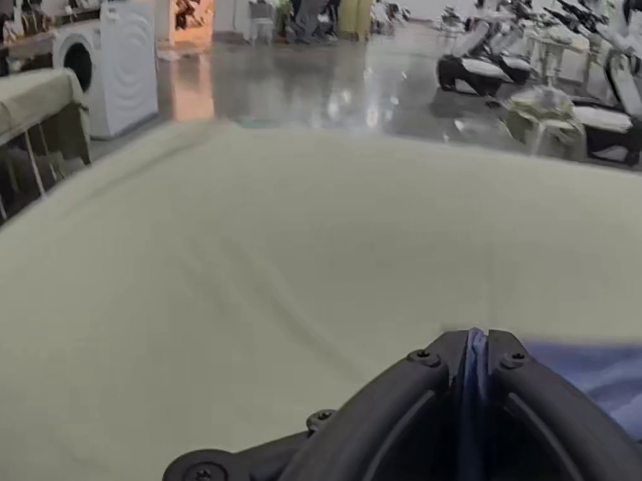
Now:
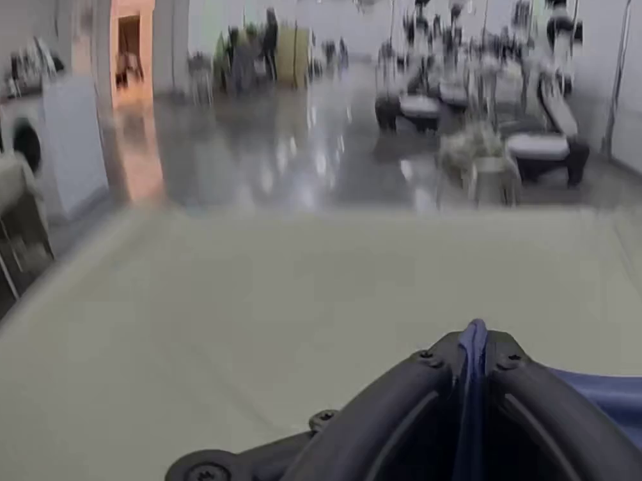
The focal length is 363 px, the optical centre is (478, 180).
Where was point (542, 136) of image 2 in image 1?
[605, 110]
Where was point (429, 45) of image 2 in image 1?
[498, 11]
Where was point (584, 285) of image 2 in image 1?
out of view
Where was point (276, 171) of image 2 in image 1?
[328, 117]
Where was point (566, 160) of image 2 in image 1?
[628, 137]
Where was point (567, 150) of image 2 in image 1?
[630, 127]
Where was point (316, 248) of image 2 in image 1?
[382, 169]
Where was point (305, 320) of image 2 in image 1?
[366, 232]
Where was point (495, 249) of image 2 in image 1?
[569, 196]
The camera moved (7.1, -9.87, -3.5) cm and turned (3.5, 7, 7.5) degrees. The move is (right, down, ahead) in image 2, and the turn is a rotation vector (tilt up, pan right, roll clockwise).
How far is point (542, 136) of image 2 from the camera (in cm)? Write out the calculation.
Same point in image 1: (605, 110)
Lens distortion: small
Without the rotation = (605, 110) rotated by (-3.5, -7, -7.5) degrees = (548, 122)
Parallax in y = 122 - 136 = -14 px
Pixels from centre = 122 - 180 = -58 px
Depth = (focal length · move down - pixels from centre · move ahead) / parallax = (363 · (-9.87) - (-58) · (-3.5)) / (-14) = (-3582.81 - 203) / (-14) = -3785.81 / (-14) = 270.4 cm
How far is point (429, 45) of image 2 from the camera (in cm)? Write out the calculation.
Same point in image 1: (498, 11)
Lens distortion: too large to triangulate
Estimated depth ≈ 362.2 cm
